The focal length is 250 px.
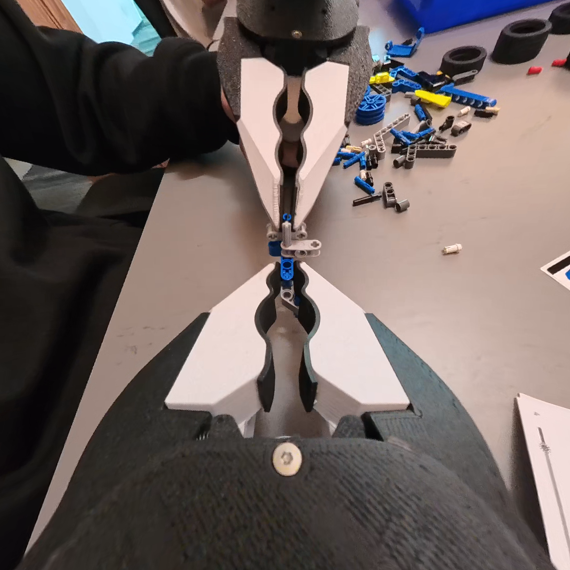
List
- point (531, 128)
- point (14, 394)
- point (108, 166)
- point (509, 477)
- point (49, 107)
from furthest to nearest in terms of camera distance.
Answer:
point (108, 166) → point (49, 107) → point (531, 128) → point (14, 394) → point (509, 477)

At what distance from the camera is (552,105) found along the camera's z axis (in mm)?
225

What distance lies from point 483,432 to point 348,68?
0.211 m

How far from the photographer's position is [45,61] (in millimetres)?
234

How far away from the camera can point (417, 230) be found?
0.192 meters

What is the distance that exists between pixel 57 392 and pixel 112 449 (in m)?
0.198

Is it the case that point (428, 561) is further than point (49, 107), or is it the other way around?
point (49, 107)

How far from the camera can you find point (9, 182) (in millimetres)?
209

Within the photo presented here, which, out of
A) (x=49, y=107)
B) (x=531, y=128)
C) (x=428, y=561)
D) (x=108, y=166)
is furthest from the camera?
(x=108, y=166)

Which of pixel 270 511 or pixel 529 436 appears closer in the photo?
pixel 270 511

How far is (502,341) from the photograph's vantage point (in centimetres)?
14.2

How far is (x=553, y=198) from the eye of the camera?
18.0 centimetres

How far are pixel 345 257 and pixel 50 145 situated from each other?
13.18 inches

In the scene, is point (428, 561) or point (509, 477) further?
point (509, 477)

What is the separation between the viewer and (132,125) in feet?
0.851

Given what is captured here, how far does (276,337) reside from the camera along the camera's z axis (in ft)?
0.572

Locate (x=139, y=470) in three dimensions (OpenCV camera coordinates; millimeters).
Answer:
(-28, 36, 48)

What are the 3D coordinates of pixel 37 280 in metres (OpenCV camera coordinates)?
(-0.193, -0.004, 0.197)

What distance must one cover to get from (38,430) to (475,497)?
0.261m

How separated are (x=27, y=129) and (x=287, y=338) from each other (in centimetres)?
33.5

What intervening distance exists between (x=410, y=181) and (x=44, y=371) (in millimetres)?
330

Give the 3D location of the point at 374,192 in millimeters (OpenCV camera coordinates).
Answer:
(80, -82, 218)

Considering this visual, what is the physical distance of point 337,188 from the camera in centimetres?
23.4
